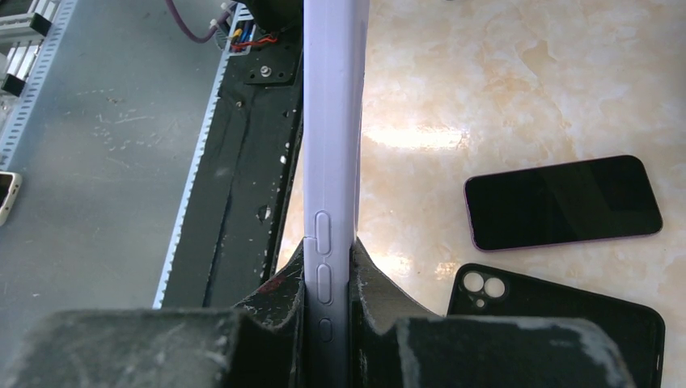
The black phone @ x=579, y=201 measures 6.9 centimetres across.
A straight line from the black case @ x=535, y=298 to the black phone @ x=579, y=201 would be 9.2 centimetres long.
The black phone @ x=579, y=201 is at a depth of 29.8 centimetres.
